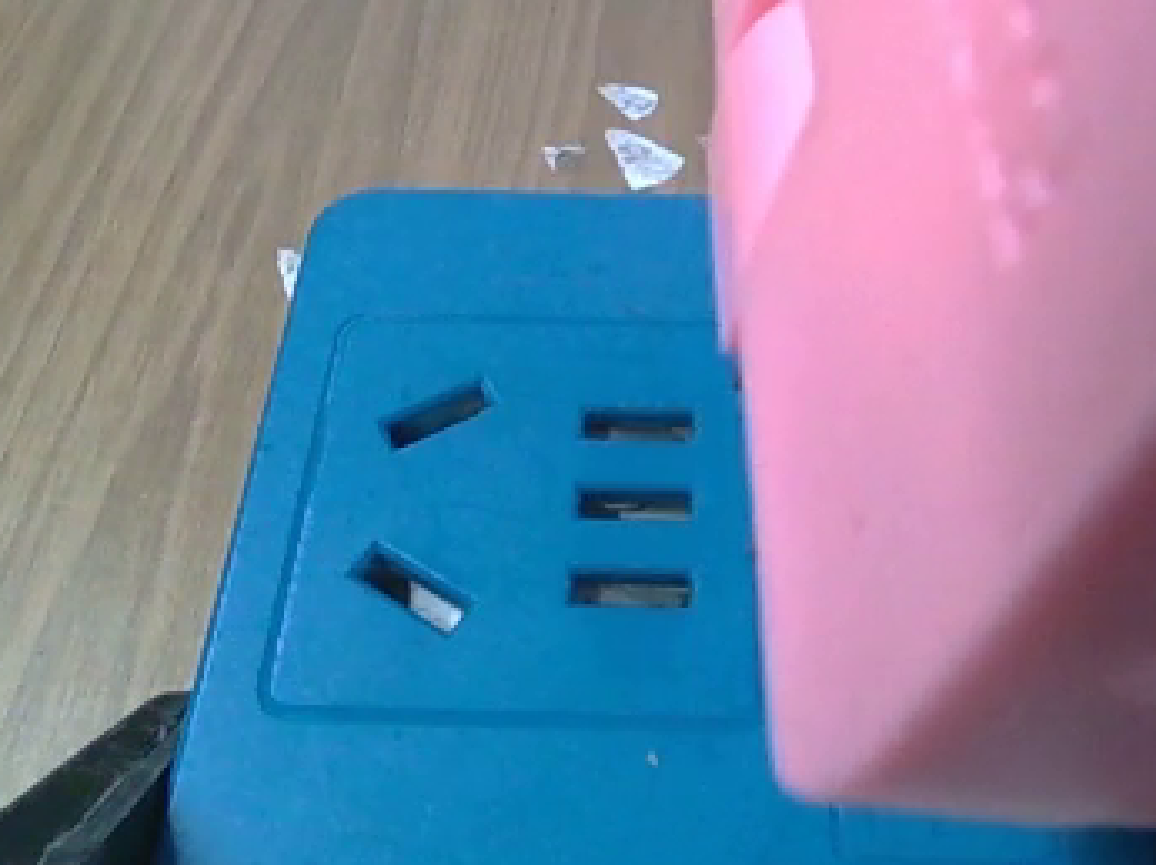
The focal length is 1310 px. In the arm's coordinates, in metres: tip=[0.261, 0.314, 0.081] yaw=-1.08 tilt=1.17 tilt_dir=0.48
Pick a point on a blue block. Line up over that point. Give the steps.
Blue block: pixel (492, 856)
Going straight down, the gripper lands at: (656, 768)
Offset right in the image ≈ -0.009 m
Offset up in the image ≈ -0.013 m
Image right, in the arm's axes = (cos(yaw), sin(yaw)) = (cos(-1.08), sin(-1.08)) = (0.471, -0.882)
Image up, in the arm's axes = (-sin(yaw), cos(yaw)) = (0.882, 0.471)
Move = offset right × image right + offset up × image up = -0.009 × (0.471, -0.882) + (-0.013) × (0.882, 0.471) = (-0.016, 0.002) m
New position = tip + move = (0.261, 0.314) + (-0.016, 0.002) = (0.245, 0.316) m
Length of the move = √((-0.016)² + 0.002²) = 0.016 m
Lined up to begin with (within 0.02 m)? 0.016 < 0.02, so yes
